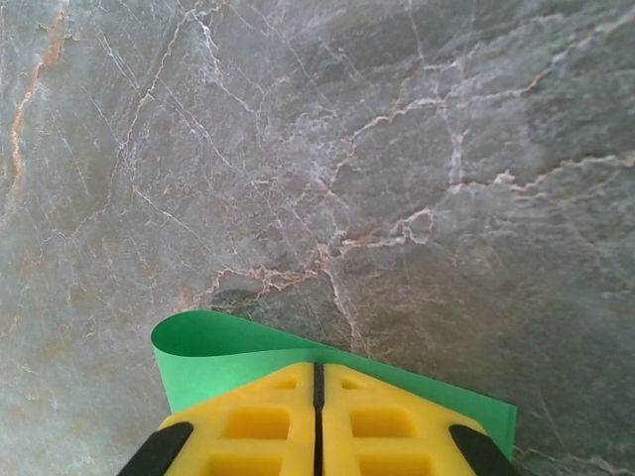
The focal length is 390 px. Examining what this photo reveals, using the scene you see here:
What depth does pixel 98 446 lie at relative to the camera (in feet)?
0.64

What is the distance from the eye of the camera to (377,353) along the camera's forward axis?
83 millimetres

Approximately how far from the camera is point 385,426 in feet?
0.23

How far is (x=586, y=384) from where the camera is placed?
6.2cm

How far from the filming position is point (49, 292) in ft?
0.59

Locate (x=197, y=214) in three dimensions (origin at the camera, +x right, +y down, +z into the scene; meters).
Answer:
(-0.034, -0.005, 0.105)

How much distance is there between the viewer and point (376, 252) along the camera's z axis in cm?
7.7

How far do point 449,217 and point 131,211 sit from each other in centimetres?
10.0

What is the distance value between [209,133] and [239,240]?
0.03m

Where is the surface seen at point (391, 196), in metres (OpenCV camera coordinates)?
(0.013, -0.007, 0.072)

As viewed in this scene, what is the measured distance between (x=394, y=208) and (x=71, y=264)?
14.5cm

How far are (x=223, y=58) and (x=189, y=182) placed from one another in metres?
0.03

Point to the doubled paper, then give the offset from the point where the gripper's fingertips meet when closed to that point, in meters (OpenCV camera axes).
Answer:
(213, 351), offset (-0.030, -0.003, 0.012)

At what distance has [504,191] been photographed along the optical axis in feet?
0.20

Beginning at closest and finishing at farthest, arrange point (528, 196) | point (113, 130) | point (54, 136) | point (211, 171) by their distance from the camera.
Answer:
point (528, 196)
point (211, 171)
point (113, 130)
point (54, 136)

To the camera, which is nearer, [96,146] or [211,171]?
[211,171]

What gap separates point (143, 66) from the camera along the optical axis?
10.3 cm

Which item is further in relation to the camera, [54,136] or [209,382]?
[54,136]
